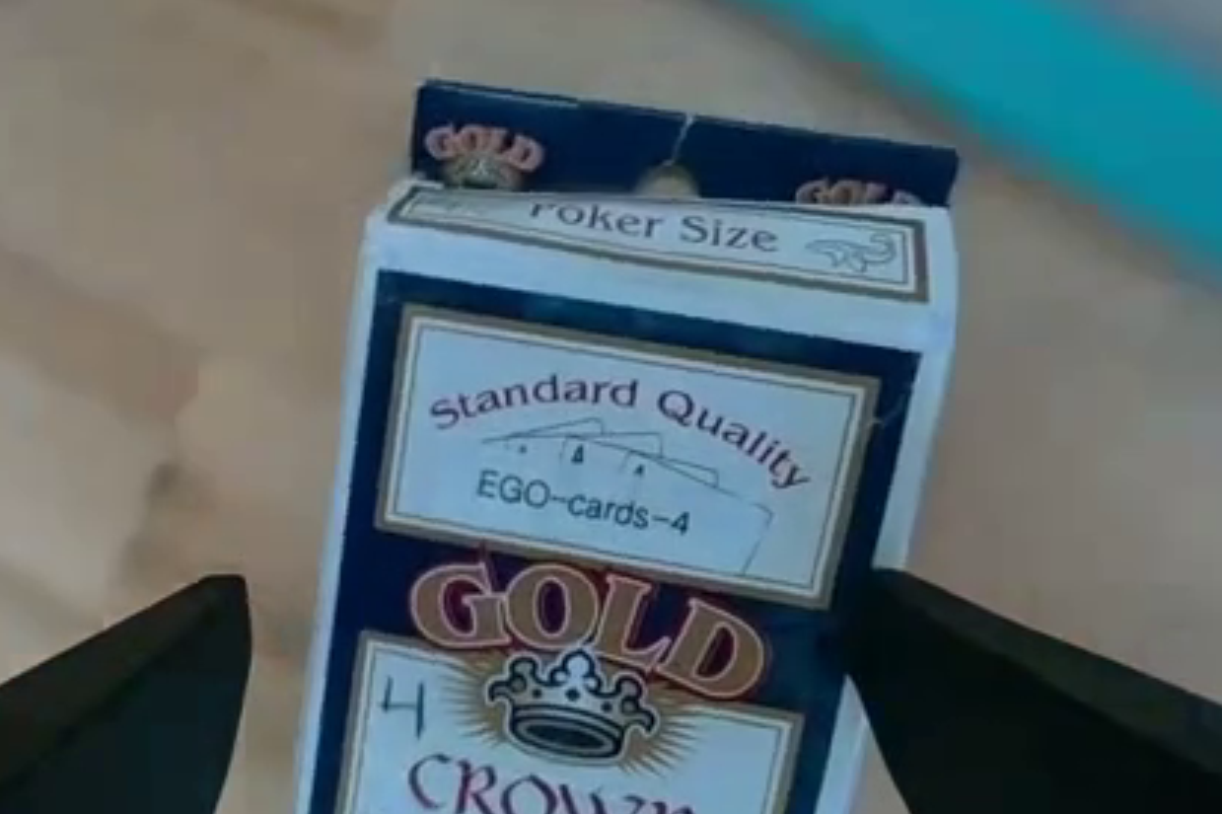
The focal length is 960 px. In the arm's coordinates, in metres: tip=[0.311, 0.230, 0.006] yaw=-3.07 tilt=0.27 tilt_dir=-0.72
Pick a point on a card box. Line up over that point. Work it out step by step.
Card box: at (616, 658)
Spot straight below the gripper: (573, 619)
Offset right in the image: about 0.005 m
Offset up in the image: about -0.001 m
Image right, in the arm's axes = (cos(yaw), sin(yaw)) = (cos(-3.07), sin(-3.07)) = (-0.997, -0.072)
Image up, in the arm's axes = (-sin(yaw), cos(yaw)) = (0.072, -0.997)
Move = offset right * image right + offset up * image up = 0.005 * (-0.997, -0.072) + (-0.001) * (0.072, -0.997) = (-0.005, 0.001) m
Target = tip + move = (0.311, 0.230) + (-0.005, 0.001) = (0.306, 0.231) m
Length of the move = sqrt((-0.005)^2 + 0.001^2) = 0.005 m
Lined up before the move (within 0.02 m)? 0.005 < 0.02, so yes
